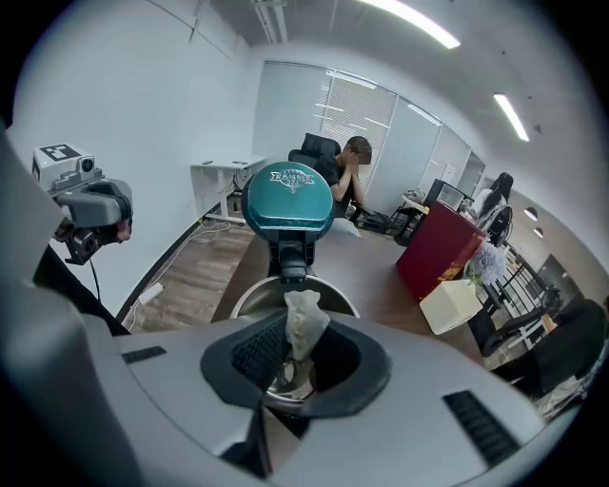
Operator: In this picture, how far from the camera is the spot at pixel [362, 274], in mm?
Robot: Its depth is about 424 mm.
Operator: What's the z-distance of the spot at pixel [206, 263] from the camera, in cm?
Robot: I'd estimate 119.4 cm.
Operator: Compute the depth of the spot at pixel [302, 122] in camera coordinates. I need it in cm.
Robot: Somewhere near 188.5 cm.
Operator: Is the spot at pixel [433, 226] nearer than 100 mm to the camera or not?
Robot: No.
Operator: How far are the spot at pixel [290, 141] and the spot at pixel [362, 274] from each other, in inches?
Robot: Around 93.7 in.
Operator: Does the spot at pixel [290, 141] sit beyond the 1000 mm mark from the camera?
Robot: Yes.
